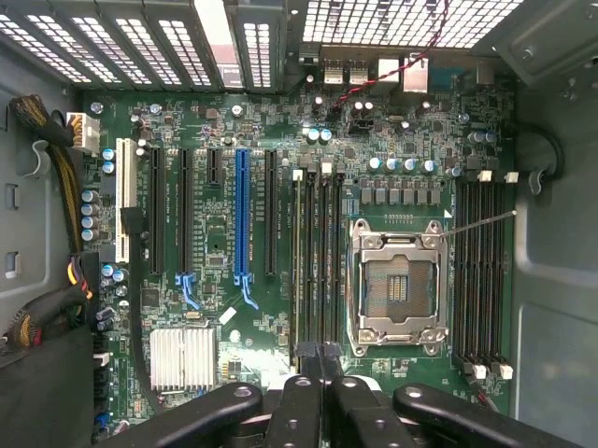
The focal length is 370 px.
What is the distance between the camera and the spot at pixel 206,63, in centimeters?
22.1 cm
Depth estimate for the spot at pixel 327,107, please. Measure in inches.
10.7 in
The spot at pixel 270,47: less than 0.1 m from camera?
Nope
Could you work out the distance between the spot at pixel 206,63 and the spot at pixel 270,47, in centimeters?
4.6 cm
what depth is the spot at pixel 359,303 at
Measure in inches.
10.7 in
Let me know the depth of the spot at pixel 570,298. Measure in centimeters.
23.1 cm
